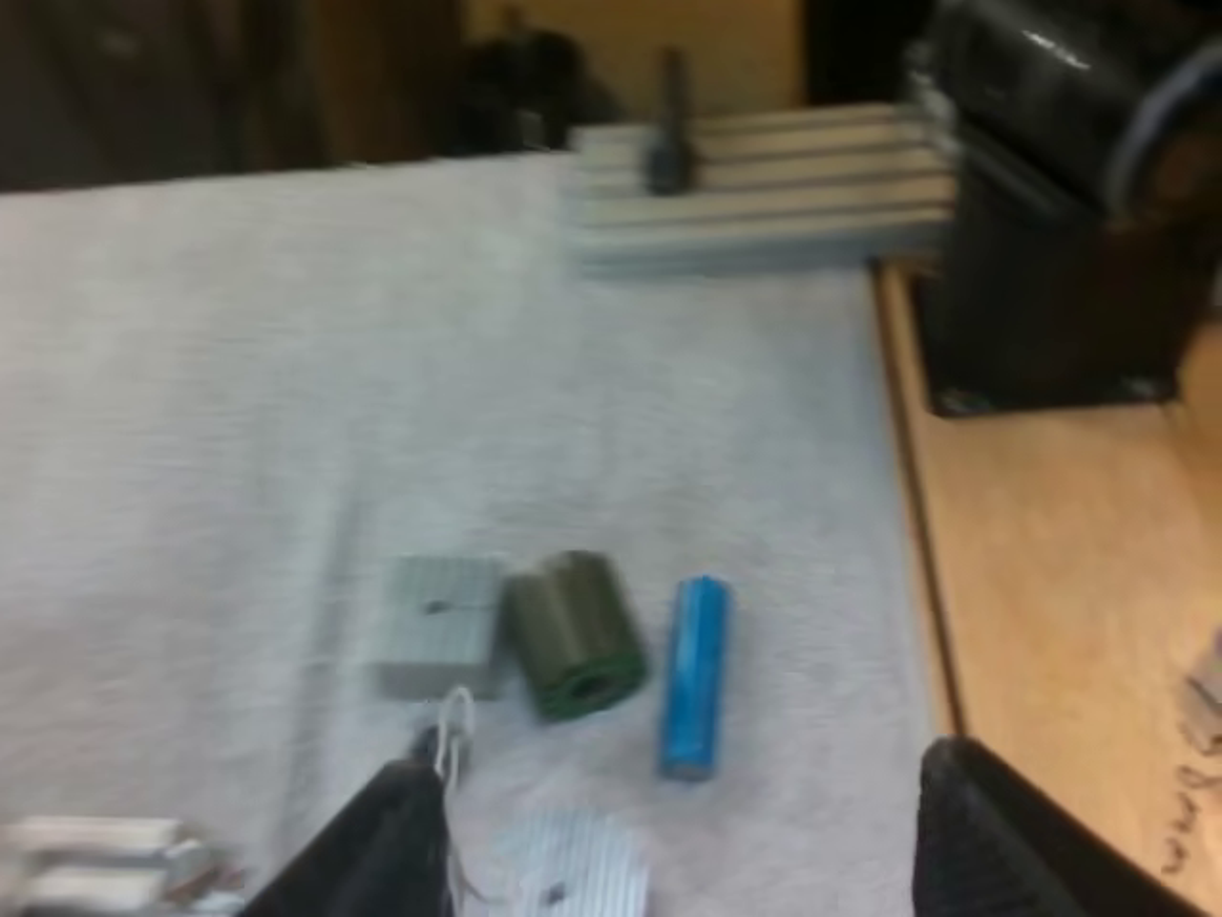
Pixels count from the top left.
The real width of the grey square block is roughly 3.9 centimetres.
